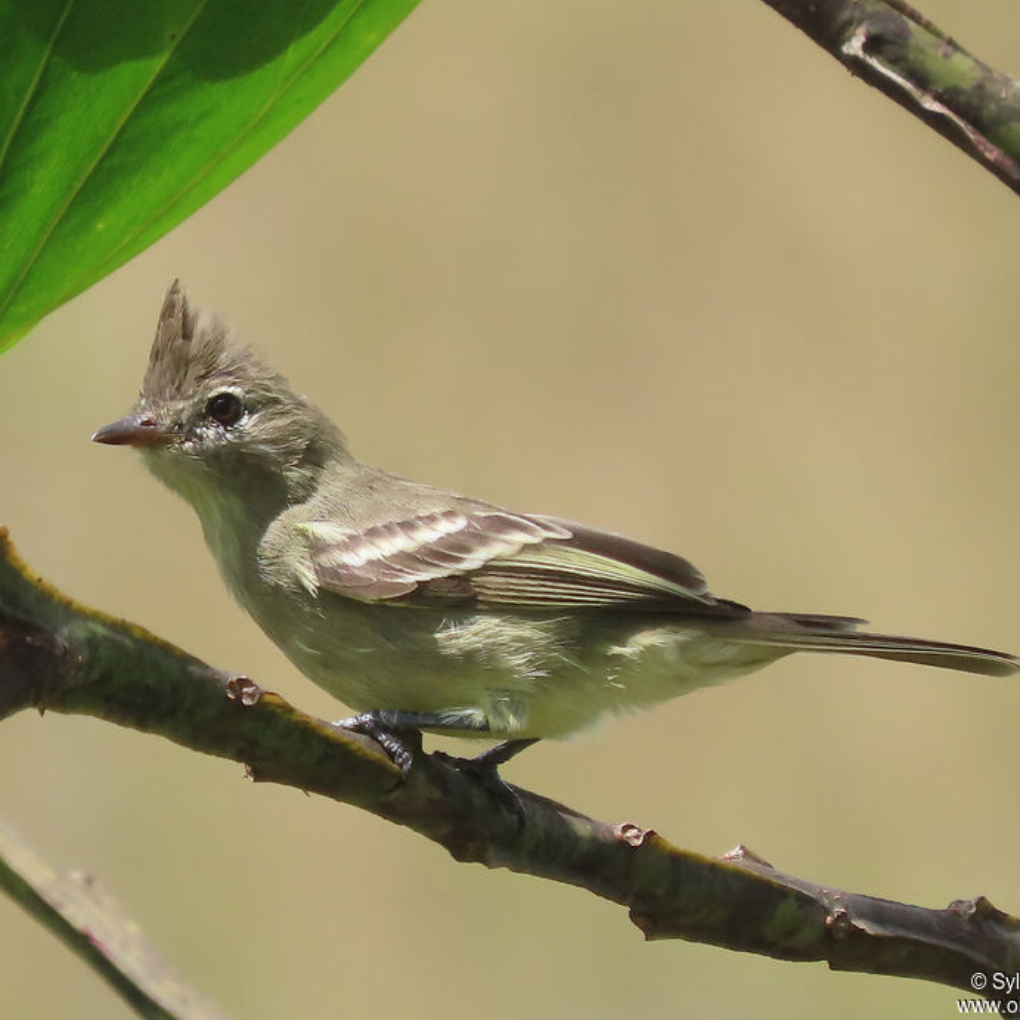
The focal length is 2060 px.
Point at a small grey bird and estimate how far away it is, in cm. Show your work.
Pixel: (442, 570)
Endpoints: (95, 434), (1016, 667)
Size in pixels = sqrt((1016 - 95)**2 + (667 - 434)**2) = 950 px
Physical size ~ 14.0 cm
Distance from the camera = focal length * physical size / size in pixels = 2060 * 14.0 / 950 = 30.4 cm
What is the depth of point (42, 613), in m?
0.19
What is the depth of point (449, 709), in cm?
29.4
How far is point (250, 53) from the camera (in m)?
0.18
